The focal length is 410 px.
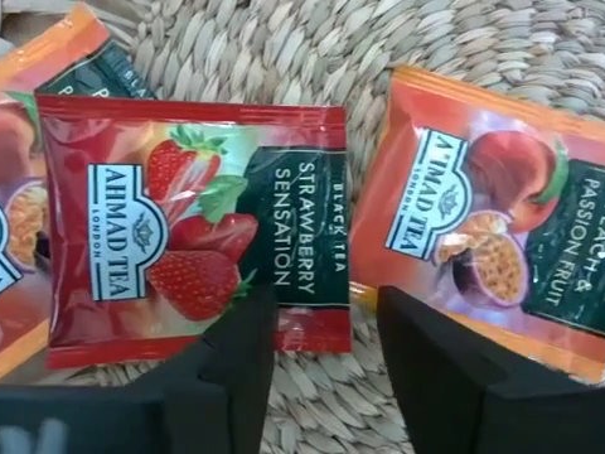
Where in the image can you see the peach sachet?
[514,221]

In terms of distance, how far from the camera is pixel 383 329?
3.91 inches

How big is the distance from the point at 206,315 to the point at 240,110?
50mm

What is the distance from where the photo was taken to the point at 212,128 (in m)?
0.10

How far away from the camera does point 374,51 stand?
11.3cm

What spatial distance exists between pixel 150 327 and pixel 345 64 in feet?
0.28

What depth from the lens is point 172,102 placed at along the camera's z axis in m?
0.10

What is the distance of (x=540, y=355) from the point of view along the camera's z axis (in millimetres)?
105

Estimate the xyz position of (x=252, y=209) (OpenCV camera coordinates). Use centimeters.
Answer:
(-1.2, -0.4, 9.9)

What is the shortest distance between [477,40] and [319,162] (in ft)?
0.20

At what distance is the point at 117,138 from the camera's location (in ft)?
0.31

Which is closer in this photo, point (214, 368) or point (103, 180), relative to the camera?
point (214, 368)

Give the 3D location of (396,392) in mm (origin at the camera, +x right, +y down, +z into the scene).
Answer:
(21, 38, 94)

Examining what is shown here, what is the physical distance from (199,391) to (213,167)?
0.199 feet

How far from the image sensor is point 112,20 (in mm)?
105

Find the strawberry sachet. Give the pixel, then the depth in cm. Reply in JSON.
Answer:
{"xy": [192, 233], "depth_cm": 9.7}

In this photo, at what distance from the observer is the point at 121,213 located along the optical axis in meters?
0.09

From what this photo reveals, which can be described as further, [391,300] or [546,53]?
[546,53]
